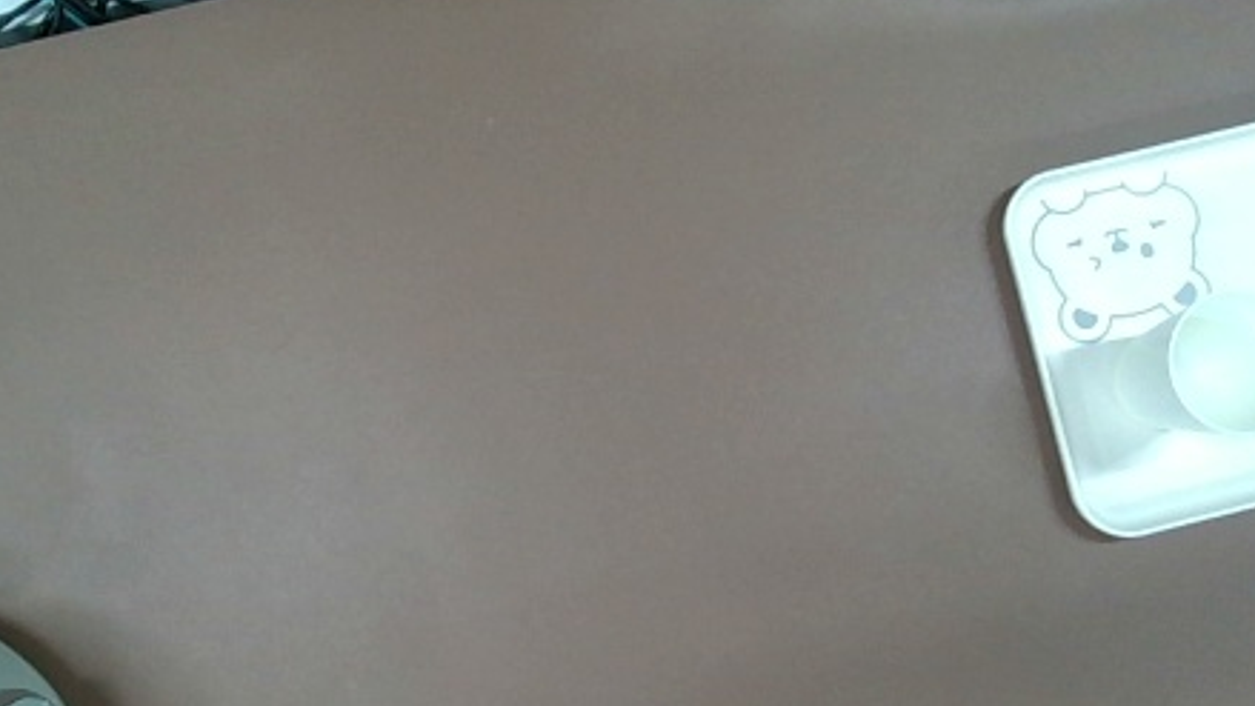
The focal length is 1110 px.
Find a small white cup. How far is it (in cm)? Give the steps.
Pixel: (1227, 367)
Edges: (1213, 295), (1213, 430)
Size in the image = 430 - 295 = 135 px
Physical size ≈ 7.4 cm
Distance from the camera = focal length × physical size / size in the image = 1110 × 7.4 / 135 = 60.8 cm
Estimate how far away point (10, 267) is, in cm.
66.4
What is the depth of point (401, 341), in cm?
66.1
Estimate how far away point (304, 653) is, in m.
0.653
